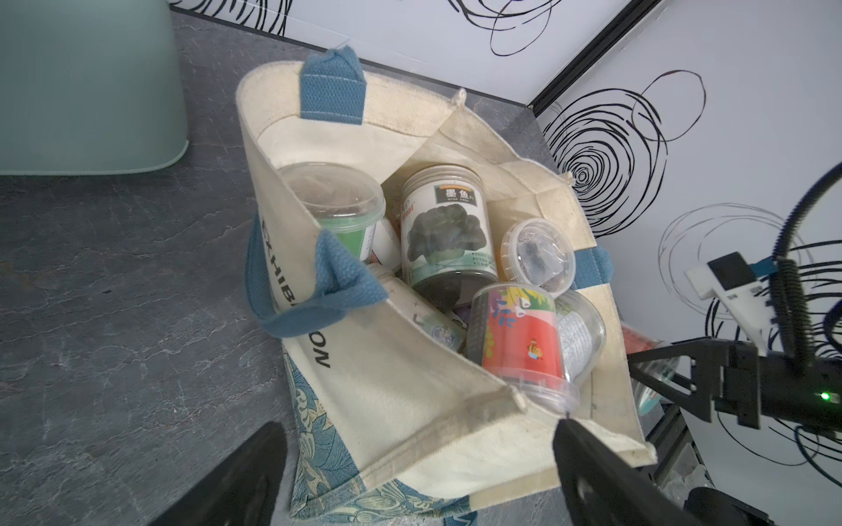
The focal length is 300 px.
Q: in the tool frame, how should the end effector translate to align with the canvas bag located at <422, 439> in cm? Number only. Count right and up as positive.
[0.3, -6.4]
How far does the hand need to go straight ahead to be even with the canvas bag located at <422, 439> in cm? Number only.
4.2
